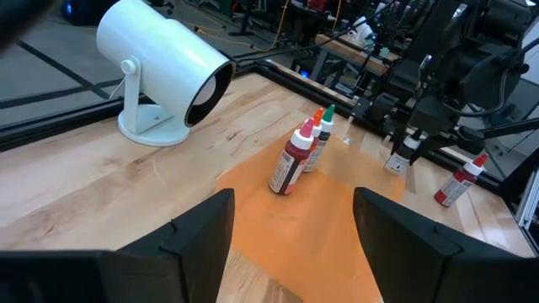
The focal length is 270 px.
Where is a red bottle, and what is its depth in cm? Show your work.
Pixel: (463, 178)
Endpoints: (439, 202), (487, 156)
Span in pixels = sqrt((487 - 439)^2 + (202 - 156)^2) = 66 px
True span: about 12.2 cm
Depth = focal length * true span / span in pixels = 270 * 12.2 / 66 = 49.9 cm
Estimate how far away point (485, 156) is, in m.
0.509
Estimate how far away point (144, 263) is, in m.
0.047
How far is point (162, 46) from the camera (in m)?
0.333
